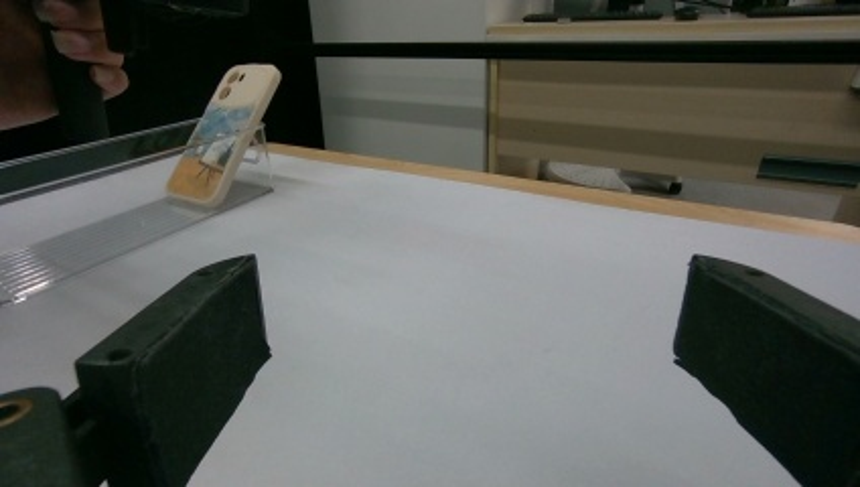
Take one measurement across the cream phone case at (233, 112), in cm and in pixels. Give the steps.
Physical span ≈ 16.2 cm
Edge pixels: (191, 199), (257, 66)
Span in the image = sqrt((257 - 191)^2 + (199 - 66)^2) = 148 px
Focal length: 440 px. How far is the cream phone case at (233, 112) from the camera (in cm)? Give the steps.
Depth = focal length * physical span / span in the image = 440 * 16.2 / 148 = 48.2 cm
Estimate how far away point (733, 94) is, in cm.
117.3
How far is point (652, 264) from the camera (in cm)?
31.9
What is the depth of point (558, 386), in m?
0.22
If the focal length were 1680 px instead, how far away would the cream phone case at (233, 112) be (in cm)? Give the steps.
Depth = focal length * physical span / span in the image = 1680 * 16.2 / 148 = 183.9 cm
